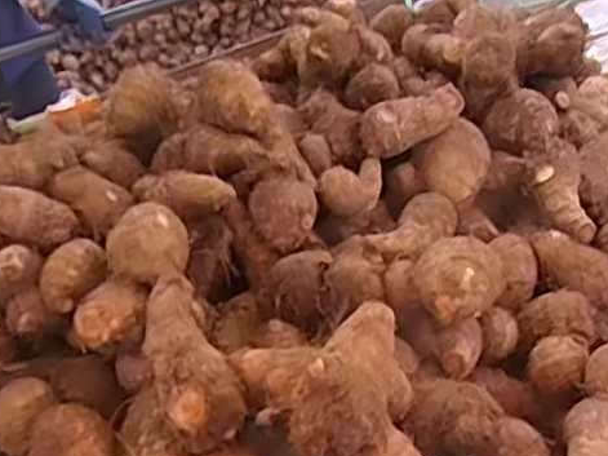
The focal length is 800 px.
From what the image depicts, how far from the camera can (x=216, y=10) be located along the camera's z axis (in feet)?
8.725

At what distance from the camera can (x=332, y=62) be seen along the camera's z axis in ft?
2.121

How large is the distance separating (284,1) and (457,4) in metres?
1.872

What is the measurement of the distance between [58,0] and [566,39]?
96.2 centimetres

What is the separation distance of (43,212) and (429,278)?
0.261 meters

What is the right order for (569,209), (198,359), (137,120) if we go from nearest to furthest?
(198,359) → (569,209) → (137,120)

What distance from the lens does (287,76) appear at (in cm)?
77.2

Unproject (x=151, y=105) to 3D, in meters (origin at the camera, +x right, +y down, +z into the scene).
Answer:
(-0.122, -0.099, 0.659)

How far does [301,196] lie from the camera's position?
0.555m

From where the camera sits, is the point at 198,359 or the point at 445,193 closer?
the point at 198,359

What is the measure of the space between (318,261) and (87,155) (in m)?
0.208

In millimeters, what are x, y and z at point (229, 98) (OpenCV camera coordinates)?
(-54, -93, 584)

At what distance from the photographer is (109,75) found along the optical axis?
256.9 cm

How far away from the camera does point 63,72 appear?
257.0 cm

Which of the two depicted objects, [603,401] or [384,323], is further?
[603,401]

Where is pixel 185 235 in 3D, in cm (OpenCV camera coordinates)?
(-7.6, 0.5, 52.9)

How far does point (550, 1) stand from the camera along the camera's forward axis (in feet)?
3.735

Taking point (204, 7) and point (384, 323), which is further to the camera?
point (204, 7)

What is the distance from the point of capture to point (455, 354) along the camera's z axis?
0.496 meters

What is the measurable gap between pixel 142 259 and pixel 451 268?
0.189m

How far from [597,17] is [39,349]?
0.890 metres

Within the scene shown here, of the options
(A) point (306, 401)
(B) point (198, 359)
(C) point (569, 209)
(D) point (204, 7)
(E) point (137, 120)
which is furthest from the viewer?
(D) point (204, 7)

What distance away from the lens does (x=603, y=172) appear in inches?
24.90
